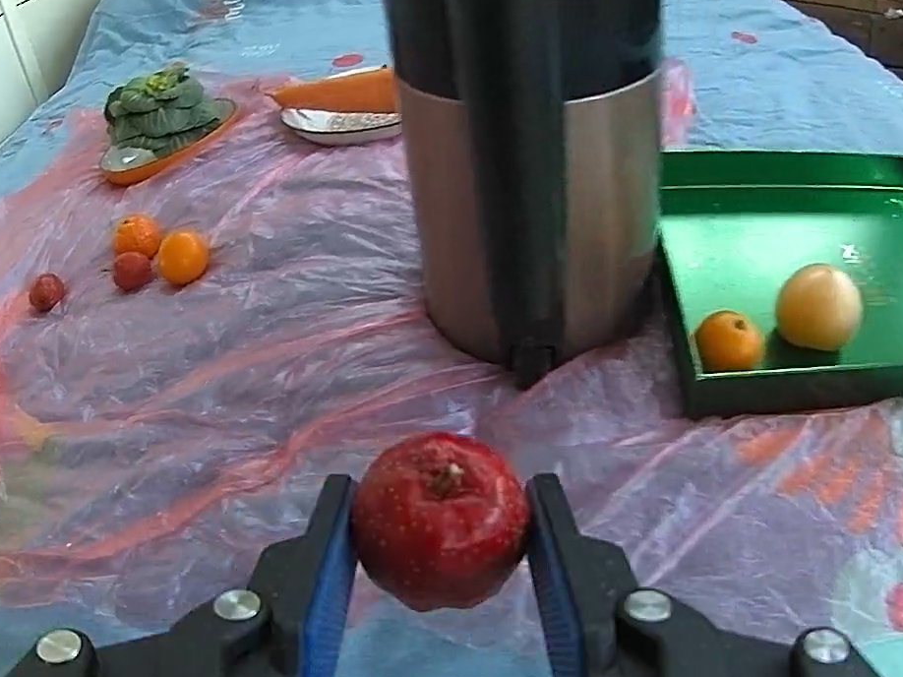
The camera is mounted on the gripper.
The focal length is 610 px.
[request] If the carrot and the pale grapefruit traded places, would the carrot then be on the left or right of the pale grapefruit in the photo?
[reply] right
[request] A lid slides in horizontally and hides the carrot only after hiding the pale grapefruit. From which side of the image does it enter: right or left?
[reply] right
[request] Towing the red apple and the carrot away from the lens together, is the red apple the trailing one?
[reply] yes
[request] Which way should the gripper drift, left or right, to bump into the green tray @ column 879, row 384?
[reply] right
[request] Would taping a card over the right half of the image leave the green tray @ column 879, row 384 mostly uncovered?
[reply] no
